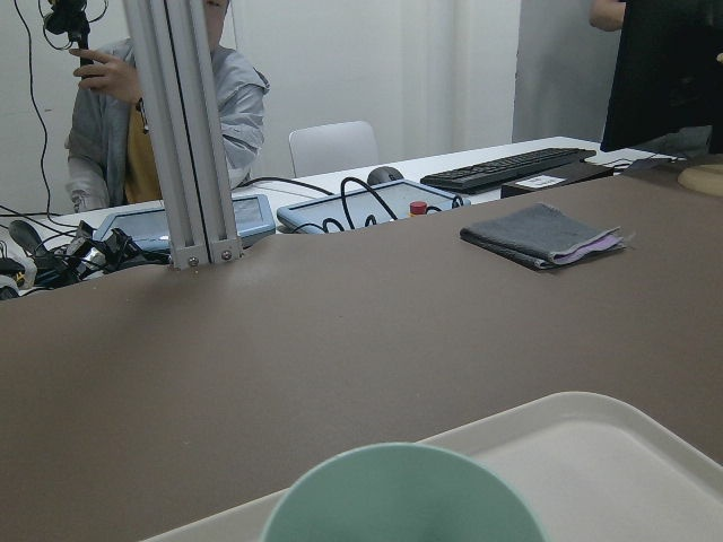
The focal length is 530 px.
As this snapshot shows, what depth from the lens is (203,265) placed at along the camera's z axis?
52.8cm

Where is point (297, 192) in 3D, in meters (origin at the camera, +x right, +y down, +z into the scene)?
(-0.140, -0.177, 1.139)

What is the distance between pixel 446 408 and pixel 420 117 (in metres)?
2.493

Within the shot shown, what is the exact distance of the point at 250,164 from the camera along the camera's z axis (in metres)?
1.226

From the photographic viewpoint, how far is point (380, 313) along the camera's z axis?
0.425m

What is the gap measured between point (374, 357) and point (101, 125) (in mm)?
1269

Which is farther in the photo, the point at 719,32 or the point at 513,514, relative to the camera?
the point at 719,32

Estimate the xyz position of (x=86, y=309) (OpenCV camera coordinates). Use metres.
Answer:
(-0.238, 0.031, 0.454)

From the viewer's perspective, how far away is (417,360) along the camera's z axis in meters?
0.361

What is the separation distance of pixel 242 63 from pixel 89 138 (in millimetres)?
447

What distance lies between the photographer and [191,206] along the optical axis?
1.647 ft

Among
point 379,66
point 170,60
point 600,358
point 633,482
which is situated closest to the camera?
point 633,482

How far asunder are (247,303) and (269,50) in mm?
2213

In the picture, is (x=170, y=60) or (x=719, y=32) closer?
(x=170, y=60)

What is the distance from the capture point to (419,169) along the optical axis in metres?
1.290

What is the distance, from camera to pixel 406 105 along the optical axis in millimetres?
2687

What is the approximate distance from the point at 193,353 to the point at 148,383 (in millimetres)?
40

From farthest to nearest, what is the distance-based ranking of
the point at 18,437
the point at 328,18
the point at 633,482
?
the point at 328,18 → the point at 18,437 → the point at 633,482

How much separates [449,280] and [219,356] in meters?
0.212

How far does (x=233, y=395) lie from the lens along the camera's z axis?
334 mm

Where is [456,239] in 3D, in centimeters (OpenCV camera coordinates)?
(10.3, -3.7, 57.0)

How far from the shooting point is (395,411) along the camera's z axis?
0.312 m

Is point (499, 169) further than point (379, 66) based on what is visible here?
No
